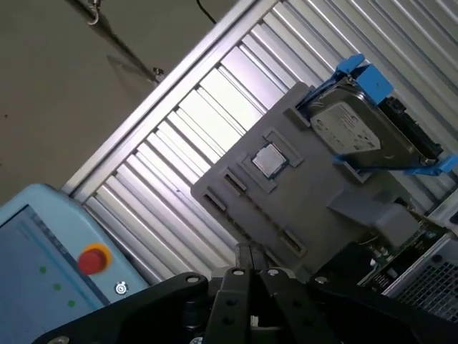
> To get the red button over to the square silver processor chip, would it have to go right or left in the image?
right
> Given a maximum jaw aperture of 8 cm, is the square silver processor chip narrow enough to be grasped between the jaws?
yes
> In the image, going from the red button to the square silver processor chip, is the direction up or down?
up
